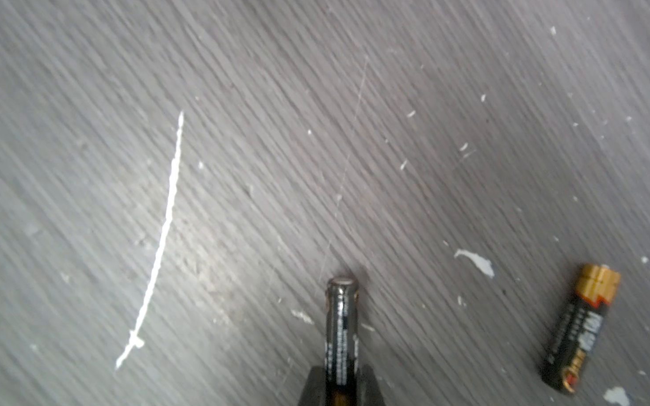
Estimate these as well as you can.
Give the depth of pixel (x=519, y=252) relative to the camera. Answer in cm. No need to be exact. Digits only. 10
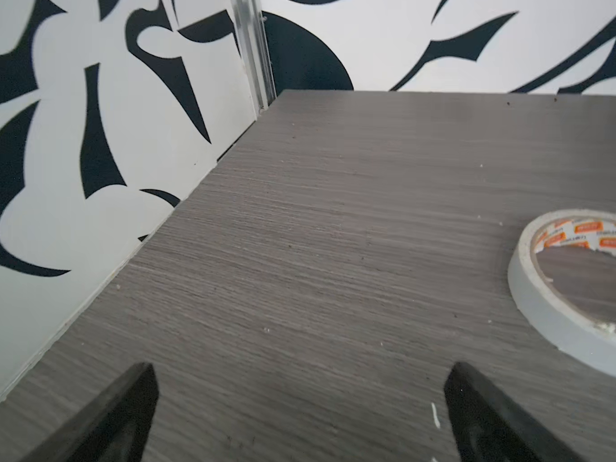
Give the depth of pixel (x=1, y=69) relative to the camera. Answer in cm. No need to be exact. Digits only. 21
